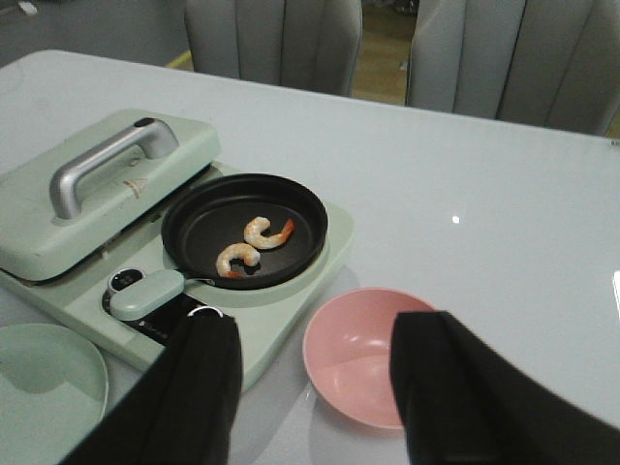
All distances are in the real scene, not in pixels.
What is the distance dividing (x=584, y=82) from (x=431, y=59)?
1.075 ft

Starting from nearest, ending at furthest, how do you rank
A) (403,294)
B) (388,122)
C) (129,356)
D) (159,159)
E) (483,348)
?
(483,348), (129,356), (403,294), (159,159), (388,122)

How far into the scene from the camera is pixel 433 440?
79 millimetres

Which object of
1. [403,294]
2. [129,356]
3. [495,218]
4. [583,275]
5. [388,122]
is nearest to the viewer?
[129,356]

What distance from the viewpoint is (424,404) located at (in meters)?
0.086

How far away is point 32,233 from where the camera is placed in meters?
0.408

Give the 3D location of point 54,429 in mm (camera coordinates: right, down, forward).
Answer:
(-200, 165, 382)

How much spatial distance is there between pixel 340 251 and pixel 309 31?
91.7cm

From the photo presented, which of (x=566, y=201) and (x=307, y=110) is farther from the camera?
(x=307, y=110)

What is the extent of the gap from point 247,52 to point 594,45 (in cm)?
83.2

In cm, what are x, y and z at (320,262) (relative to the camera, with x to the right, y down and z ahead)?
(1.2, 3.9, 45.6)

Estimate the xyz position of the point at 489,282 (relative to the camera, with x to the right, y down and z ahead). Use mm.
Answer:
(198, 66, 522)

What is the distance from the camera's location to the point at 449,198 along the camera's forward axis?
64.3 centimetres

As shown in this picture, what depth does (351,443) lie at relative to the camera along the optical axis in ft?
1.252

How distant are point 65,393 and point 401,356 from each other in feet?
1.288

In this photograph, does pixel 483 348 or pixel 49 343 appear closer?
pixel 483 348

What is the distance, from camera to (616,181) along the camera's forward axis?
2.215 feet

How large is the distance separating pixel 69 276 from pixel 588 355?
48.5 centimetres

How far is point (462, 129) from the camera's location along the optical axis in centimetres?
78.6

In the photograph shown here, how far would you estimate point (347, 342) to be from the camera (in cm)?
40.6

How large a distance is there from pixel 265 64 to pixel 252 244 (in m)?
0.976

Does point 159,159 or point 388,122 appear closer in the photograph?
point 159,159

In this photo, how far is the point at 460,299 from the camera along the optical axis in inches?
19.73
